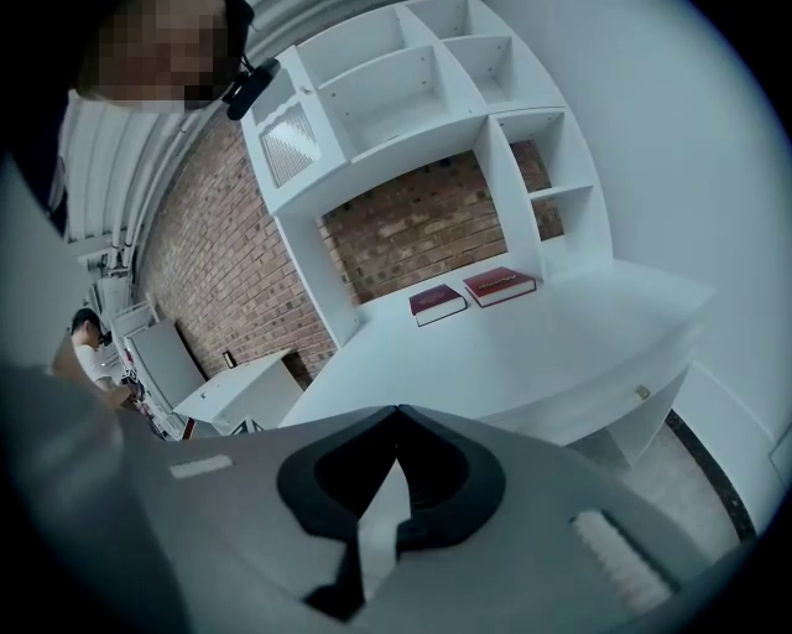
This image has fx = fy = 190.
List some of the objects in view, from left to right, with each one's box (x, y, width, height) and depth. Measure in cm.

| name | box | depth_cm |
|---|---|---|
| red hardcover book | [410, 285, 57, 41] | 54.5 |
| red hardcover book | [464, 267, 73, 40] | 51.2 |

